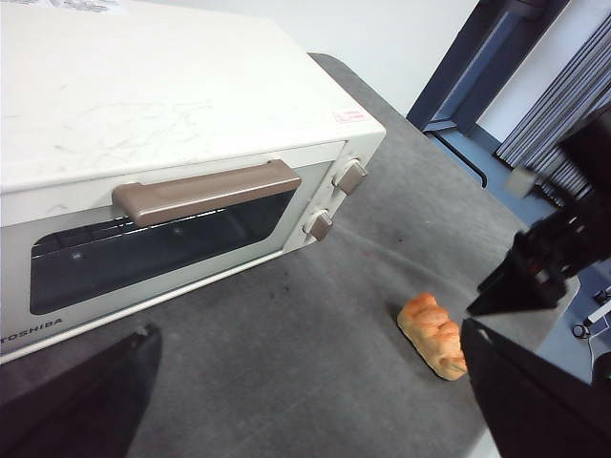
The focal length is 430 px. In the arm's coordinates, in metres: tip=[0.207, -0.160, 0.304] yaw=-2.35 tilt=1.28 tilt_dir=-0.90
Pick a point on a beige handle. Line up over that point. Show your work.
Beige handle: pixel (205, 191)
Spot straight below the gripper: below the image
Offset right in the image ~ -0.046 m
Offset up in the image ~ 0.154 m
Image right, in the arm's axes = (cos(yaw), sin(yaw)) = (cos(-2.35), sin(-2.35)) = (-0.703, -0.711)
Image up, in the arm's axes = (-sin(yaw), cos(yaw)) = (0.711, -0.703)
Move = offset right * image right + offset up * image up = -0.046 * (-0.703, -0.711) + 0.154 * (0.711, -0.703) = (0.142, -0.076) m
New position = tip + move = (0.207, -0.160) + (0.142, -0.076) = (0.349, -0.236) m
Length of the move = sqrt(0.142**2 + (-0.076)**2) = 0.161 m
Lined up already (within 0.02 m)? 0.161 >= 0.02, so no
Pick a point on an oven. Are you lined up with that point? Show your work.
Oven: pixel (173, 125)
Spot straight below the gripper: below the image
Offset right in the image ~ -0.078 m
Offset up in the image ~ 0.193 m
Image right, in the arm's axes = (cos(yaw), sin(yaw)) = (cos(-2.35), sin(-2.35)) = (-0.703, -0.711)
Image up, in the arm's axes = (-sin(yaw), cos(yaw)) = (0.711, -0.703)
Move = offset right * image right + offset up * image up = -0.078 * (-0.703, -0.711) + 0.193 * (0.711, -0.703) = (0.192, -0.080) m
New position = tip + move = (0.207, -0.160) + (0.192, -0.080) = (0.399, -0.240) m
Length of the move = sqrt(0.192**2 + (-0.080)**2) = 0.208 m
Lined up (within 0.02 m)? 0.208 >= 0.02, so no
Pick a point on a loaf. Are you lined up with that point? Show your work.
Loaf: pixel (434, 334)
Spot straight below the gripper: below the image
Offset right in the image ~ 0.245 m
Offset up in the image ~ 0.242 m
Image right, in the arm's axes = (cos(yaw), sin(yaw)) = (cos(-2.35), sin(-2.35)) = (-0.703, -0.711)
Image up, in the arm's axes = (-sin(yaw), cos(yaw)) = (0.711, -0.703)
Move = offset right * image right + offset up * image up = 0.245 * (-0.703, -0.711) + 0.242 * (0.711, -0.703) = (0.000, -0.344) m
New position = tip + move = (0.207, -0.160) + (0.000, -0.344) = (0.207, -0.504) m
Length of the move = sqrt(0.000**2 + (-0.344)**2) = 0.344 m
Lined up (within 0.02 m)? 0.344 >= 0.02, so no
